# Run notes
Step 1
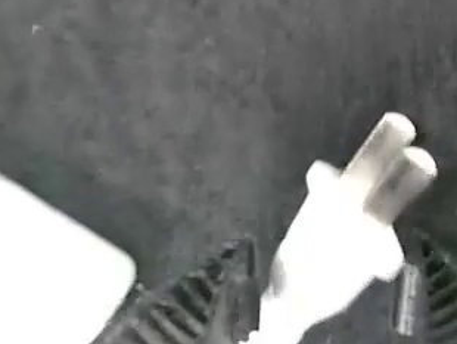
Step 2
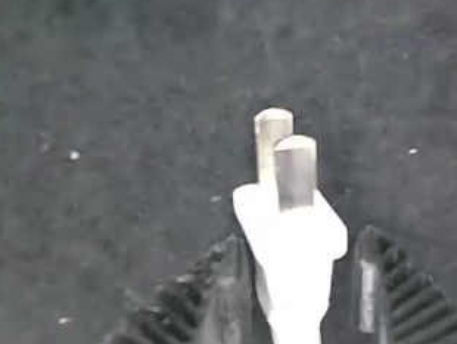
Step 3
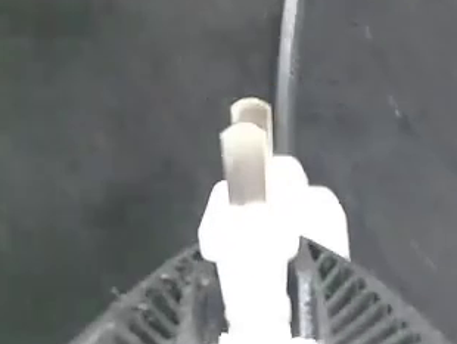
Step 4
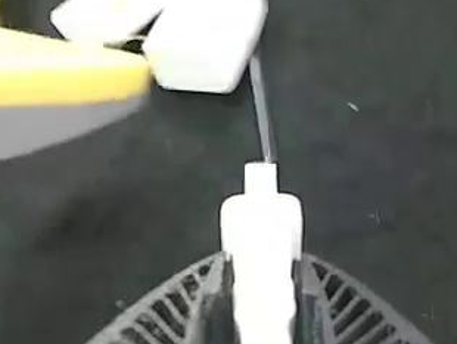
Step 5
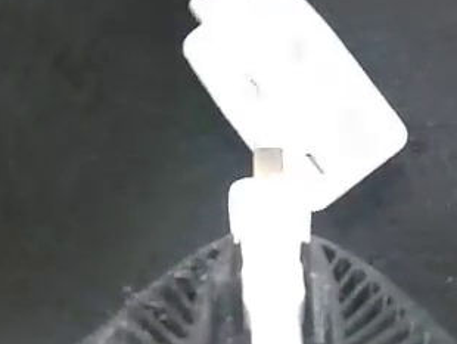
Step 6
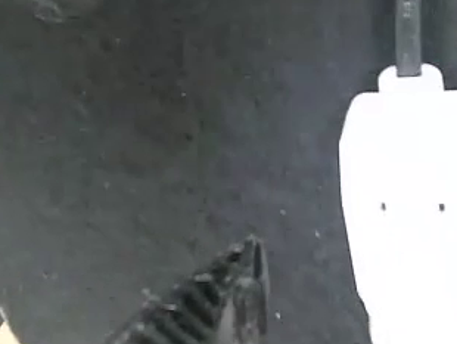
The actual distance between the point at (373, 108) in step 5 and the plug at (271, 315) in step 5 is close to 5.9 centimeters.
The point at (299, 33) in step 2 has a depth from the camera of 11.1 centimeters.
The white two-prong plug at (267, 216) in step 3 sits 11.9 centimeters from the camera.
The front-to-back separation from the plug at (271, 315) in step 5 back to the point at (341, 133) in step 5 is 3.4 centimeters.
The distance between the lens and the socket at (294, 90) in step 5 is 15.5 centimeters.
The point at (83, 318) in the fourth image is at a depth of 21.0 centimeters.
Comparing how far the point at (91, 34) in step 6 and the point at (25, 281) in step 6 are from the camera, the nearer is the point at (91, 34) in step 6.
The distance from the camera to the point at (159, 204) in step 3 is 17.3 centimeters.
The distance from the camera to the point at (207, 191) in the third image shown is 17.6 centimeters.
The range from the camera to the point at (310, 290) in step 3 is 11.7 centimeters.
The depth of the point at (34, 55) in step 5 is 16.8 centimeters.
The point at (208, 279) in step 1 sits 11.5 centimeters from the camera.
